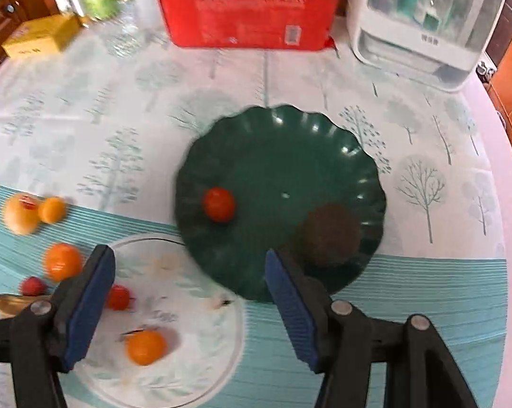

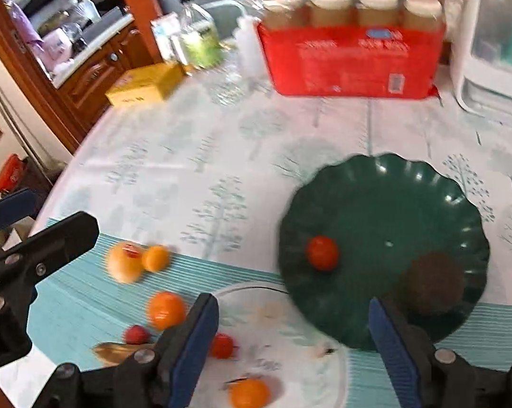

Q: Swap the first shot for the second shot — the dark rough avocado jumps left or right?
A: right
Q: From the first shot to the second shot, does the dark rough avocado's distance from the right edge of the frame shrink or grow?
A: shrink
